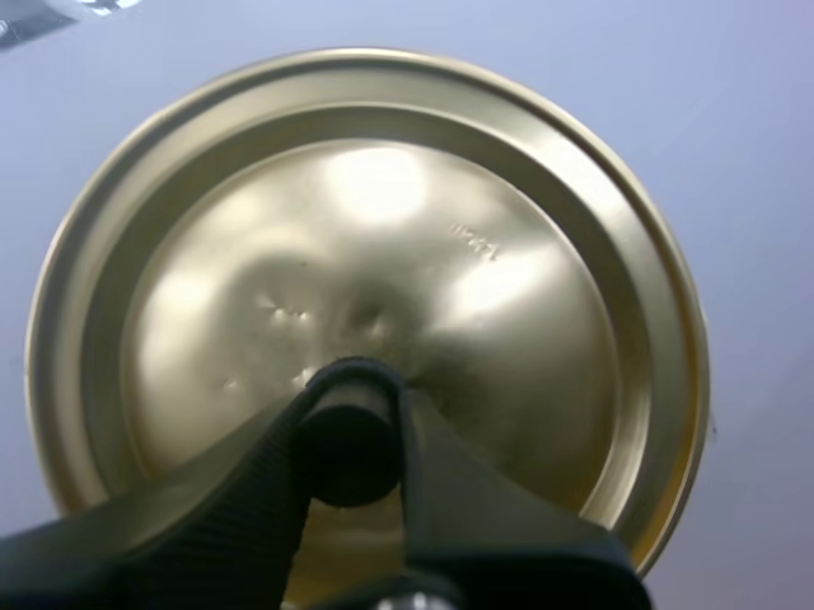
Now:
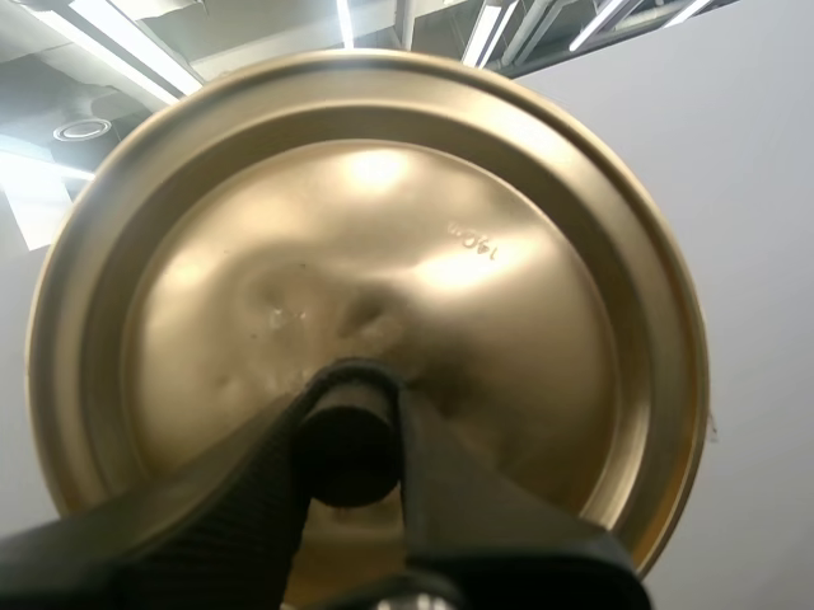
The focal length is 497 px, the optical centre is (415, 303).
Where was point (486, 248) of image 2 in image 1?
moved
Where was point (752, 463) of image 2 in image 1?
[719, 339]
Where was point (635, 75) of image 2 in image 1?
out of view
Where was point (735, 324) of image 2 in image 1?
[711, 191]
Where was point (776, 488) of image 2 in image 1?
[741, 363]
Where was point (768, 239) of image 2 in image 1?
[752, 91]
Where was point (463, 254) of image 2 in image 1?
moved
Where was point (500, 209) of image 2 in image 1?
moved
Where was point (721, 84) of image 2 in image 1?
out of view
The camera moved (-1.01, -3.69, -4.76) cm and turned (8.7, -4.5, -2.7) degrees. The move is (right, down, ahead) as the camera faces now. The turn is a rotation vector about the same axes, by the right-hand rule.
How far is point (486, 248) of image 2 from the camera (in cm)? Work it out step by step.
In image 1: it moved, so can't triangulate
Depth by eye ~ 13.6 cm
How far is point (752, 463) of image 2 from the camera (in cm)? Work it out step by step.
In image 1: (719, 339)
Lens distortion: small
With the camera's turn undone = (719, 339) rotated by (-8.7, 4.5, 2.7) degrees = (780, 437)
Disparity in x = 780 - 752 = 28 px
Pixels from centre = 780 - 415 = 365 px
Depth = (focal length * move right - pixels from centre * move ahead) / disparity = (497 * (-1.01) - 365 * (-4.76)) / 28 = (-501.97 - (-1737.4)) / 28 = 1235.43 / 28 = 44.1 cm
